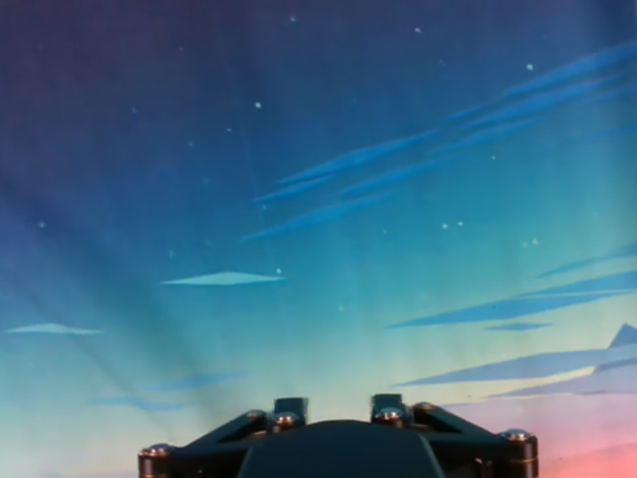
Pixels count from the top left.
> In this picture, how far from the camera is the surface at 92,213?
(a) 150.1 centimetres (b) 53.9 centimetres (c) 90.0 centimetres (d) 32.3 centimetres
d
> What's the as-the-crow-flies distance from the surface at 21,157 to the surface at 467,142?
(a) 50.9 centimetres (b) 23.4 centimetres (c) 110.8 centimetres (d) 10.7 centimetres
b
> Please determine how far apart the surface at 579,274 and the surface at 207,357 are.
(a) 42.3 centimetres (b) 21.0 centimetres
b
